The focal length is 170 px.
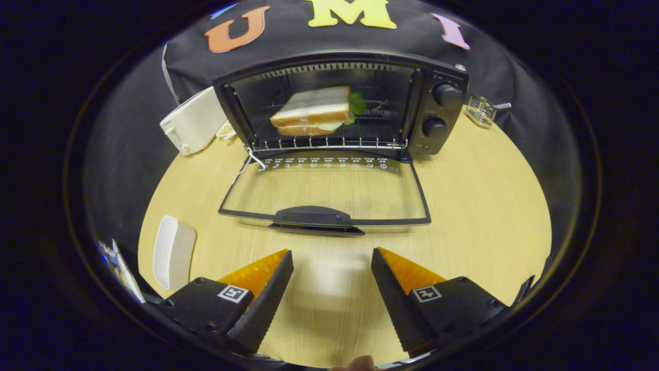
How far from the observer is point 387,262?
11.8 cm

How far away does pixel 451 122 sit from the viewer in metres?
0.174

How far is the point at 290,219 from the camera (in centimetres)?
17.9

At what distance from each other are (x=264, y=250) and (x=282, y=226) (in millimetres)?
46

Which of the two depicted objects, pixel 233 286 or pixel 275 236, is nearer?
pixel 233 286

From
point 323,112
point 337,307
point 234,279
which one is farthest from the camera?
point 323,112

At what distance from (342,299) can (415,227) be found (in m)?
0.135

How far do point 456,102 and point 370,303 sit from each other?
0.293 metres

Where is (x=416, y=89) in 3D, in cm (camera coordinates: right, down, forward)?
(9.9, -13.6, 14.7)

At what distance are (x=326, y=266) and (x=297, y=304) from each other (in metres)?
0.068

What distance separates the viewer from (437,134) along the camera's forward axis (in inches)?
7.35

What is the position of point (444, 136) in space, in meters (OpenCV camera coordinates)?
(0.161, -0.086, 0.191)

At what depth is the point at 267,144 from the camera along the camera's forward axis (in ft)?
0.822

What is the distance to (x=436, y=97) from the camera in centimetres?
14.1

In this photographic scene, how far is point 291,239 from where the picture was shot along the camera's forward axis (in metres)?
0.195

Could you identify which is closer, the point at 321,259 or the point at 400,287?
the point at 400,287

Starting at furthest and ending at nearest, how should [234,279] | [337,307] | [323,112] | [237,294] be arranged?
[323,112]
[337,307]
[234,279]
[237,294]

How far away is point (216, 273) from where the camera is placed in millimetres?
160

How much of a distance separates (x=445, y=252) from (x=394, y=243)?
0.075 meters

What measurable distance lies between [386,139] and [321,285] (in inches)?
9.97

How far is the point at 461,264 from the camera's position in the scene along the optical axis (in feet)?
0.484

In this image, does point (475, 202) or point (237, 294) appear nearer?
point (237, 294)

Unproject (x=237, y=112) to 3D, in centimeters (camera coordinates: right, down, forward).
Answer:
(-14.2, -12.7, 18.6)
